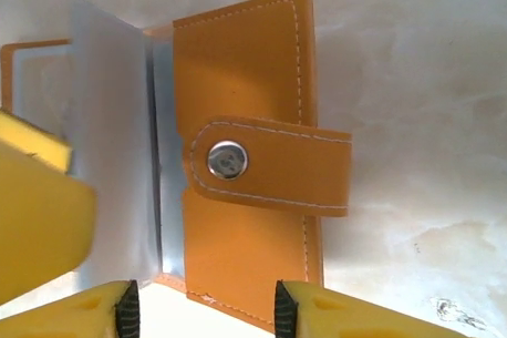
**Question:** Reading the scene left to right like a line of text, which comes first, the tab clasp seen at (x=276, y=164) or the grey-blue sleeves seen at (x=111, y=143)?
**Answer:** the grey-blue sleeves

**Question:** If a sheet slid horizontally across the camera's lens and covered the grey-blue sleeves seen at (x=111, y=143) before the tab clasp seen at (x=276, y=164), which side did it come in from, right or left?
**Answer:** left

